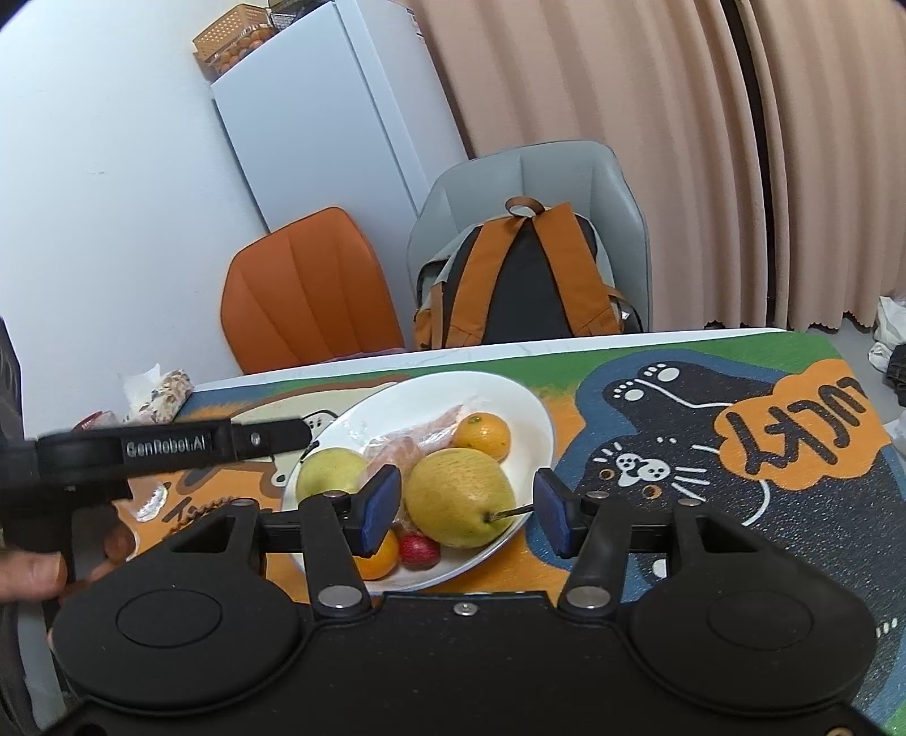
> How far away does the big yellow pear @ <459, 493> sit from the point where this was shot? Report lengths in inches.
about 8.3 inches
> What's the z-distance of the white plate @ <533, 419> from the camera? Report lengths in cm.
about 28.9 centimetres
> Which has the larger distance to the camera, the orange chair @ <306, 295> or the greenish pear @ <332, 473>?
the orange chair
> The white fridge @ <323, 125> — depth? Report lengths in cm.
about 90.8 centimetres
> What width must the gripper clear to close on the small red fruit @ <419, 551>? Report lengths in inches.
about 1.0 inches
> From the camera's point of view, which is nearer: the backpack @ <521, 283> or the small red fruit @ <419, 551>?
the small red fruit
